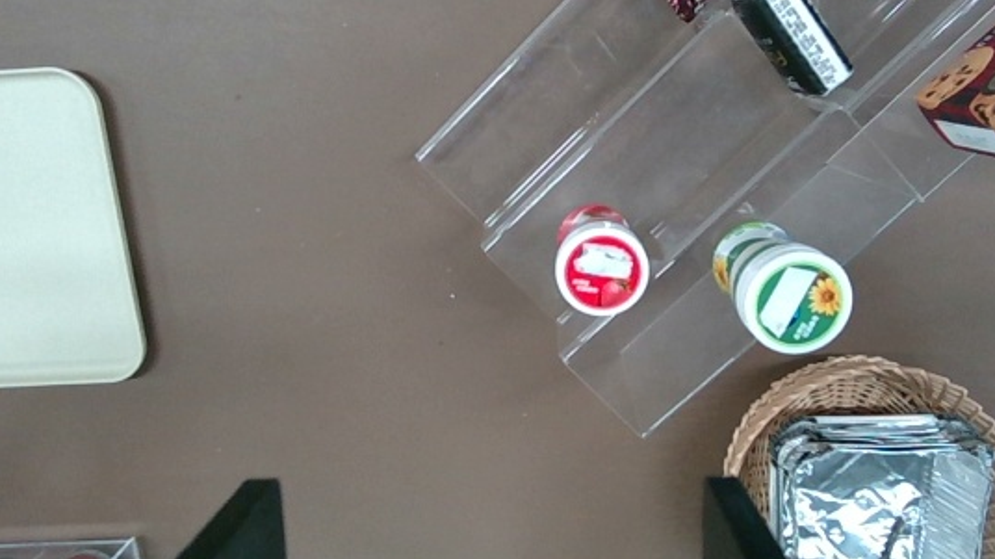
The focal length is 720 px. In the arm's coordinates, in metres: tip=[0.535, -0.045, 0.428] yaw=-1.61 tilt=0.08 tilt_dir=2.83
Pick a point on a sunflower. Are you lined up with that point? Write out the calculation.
Sunflower: pixel (823, 296)
Where the gripper would land: (540, 209)
Gap right in the picture ≈ 0.145 m
Gap up in the picture ≈ -0.021 m
Picture right, in the arm's axes = (cos(yaw), sin(yaw)) = (cos(-1.61), sin(-1.61)) = (-0.039, -0.999)
Picture up, in the arm's axes = (-sin(yaw), cos(yaw)) = (0.999, -0.039)
Move = gap right × picture right + gap up × picture up = 0.145 × (-0.039, -0.999) + (-0.021) × (0.999, -0.039) = (-0.027, -0.144) m
Goal = tip + move = (0.535, -0.045) + (-0.027, -0.144) = (0.508, -0.189) m
Distance to move = √((-0.027)² + (-0.144)²) = 0.147 m
Lined up (within 0.02 m)? 0.147 ≥ 0.02, so no
